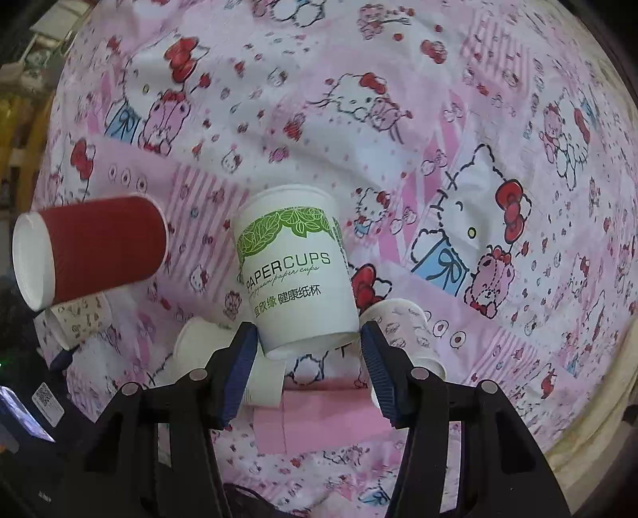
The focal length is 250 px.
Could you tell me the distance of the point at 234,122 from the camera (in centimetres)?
16.8

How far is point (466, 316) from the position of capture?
0.182 meters

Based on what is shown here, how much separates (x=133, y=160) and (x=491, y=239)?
32.6 cm

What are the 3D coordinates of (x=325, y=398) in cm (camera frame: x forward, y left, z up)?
(18.9, -1.5, -11.5)

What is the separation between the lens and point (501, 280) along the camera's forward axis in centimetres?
16.7

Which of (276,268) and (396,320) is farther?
(396,320)

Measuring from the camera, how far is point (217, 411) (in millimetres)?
63

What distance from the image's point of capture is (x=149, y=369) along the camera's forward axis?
8.56 inches

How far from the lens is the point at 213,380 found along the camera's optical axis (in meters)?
0.074

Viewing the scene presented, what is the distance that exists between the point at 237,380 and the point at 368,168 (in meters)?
0.156

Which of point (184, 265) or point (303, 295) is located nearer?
point (303, 295)

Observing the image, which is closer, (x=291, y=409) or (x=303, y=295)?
(x=303, y=295)

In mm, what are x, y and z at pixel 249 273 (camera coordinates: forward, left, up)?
(115, 28, -4)

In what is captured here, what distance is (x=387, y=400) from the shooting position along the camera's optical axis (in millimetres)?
75

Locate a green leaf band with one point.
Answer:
(301, 222)

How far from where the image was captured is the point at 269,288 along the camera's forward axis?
10.8 centimetres

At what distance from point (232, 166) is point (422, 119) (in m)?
0.155
